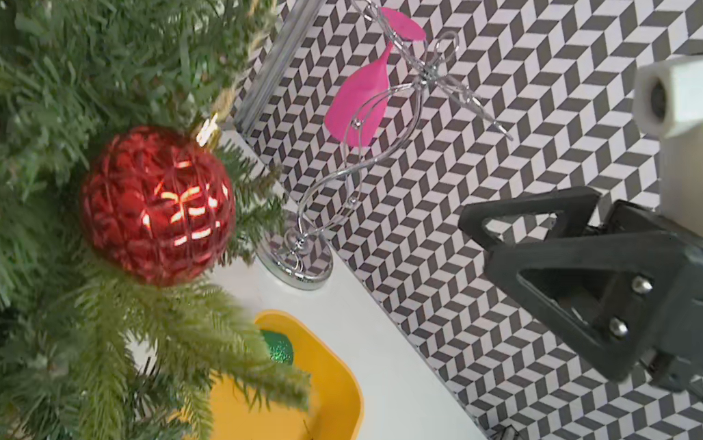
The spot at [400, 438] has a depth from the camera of 65 cm.
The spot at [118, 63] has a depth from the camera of 15 cm.
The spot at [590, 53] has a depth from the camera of 67 cm.
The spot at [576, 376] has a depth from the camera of 76 cm.
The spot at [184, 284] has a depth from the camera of 18 cm.
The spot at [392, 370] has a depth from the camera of 73 cm.
